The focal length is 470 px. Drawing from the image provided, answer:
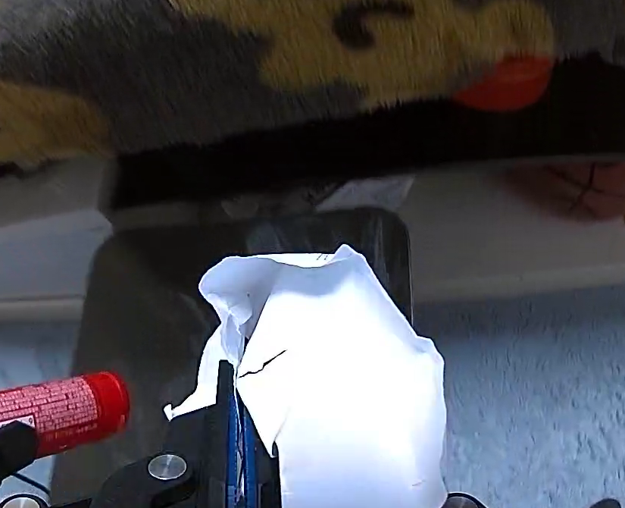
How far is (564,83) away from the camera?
0.291m

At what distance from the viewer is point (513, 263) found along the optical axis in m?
0.427

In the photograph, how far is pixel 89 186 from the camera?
318 millimetres

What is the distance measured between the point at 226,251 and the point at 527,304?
1.088ft

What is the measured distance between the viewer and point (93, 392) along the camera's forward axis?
0.180m

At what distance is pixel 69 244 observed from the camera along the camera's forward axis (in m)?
0.357

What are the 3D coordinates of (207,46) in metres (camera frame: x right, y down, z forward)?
(-0.037, -0.078, 0.160)

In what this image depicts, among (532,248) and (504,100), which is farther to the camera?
(532,248)

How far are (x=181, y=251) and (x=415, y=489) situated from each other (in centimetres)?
22.2

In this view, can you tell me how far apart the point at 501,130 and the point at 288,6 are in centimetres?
19.4

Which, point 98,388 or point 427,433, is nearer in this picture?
point 427,433

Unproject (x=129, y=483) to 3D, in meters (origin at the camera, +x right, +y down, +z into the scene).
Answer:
(-0.030, 0.039, 0.068)

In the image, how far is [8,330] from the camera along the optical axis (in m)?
0.539

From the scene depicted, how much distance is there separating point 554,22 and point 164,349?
24.5 centimetres

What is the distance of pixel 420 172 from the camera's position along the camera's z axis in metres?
0.288

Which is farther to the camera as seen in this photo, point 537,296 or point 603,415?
point 537,296

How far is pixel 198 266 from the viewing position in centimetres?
26.0

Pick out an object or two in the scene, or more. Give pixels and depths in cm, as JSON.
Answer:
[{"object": "bin", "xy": [126, 310], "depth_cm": 25.5}, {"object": "crumpled white paper", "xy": [348, 393], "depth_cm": 8.2}, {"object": "pale blue rug", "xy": [612, 384], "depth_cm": 38.9}]
